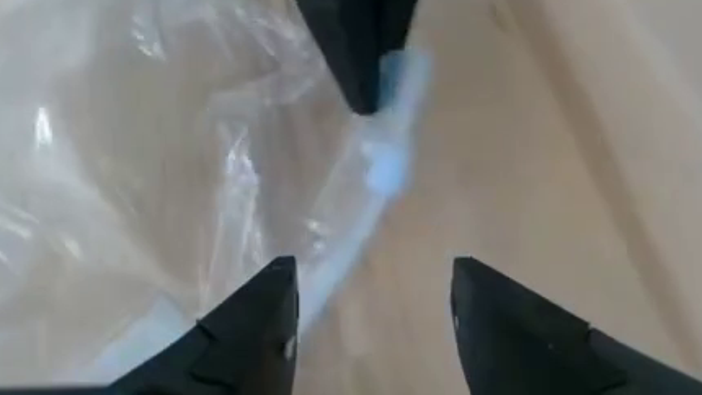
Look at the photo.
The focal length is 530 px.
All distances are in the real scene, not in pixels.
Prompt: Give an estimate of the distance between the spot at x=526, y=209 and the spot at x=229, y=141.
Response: 10.3 cm

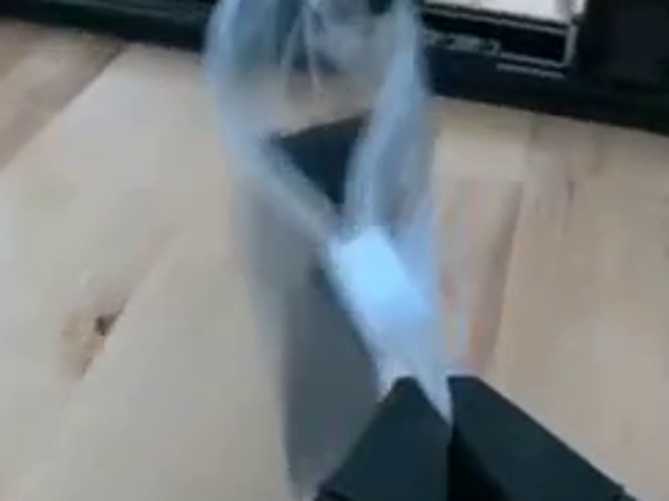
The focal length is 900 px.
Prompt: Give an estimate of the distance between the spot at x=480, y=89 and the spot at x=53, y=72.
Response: 21.7 cm

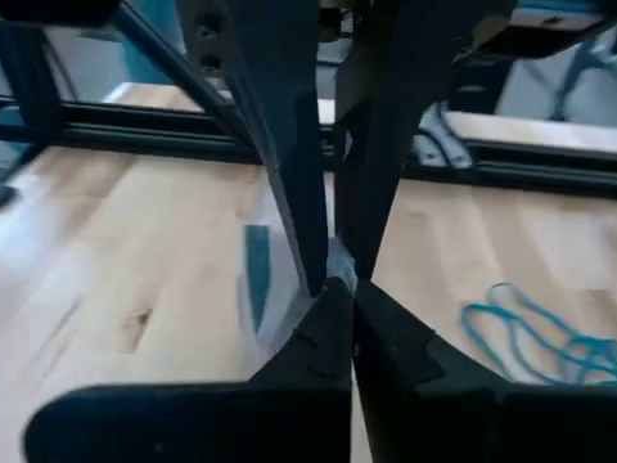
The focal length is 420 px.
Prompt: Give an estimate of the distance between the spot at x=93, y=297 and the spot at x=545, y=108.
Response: 263.7 cm

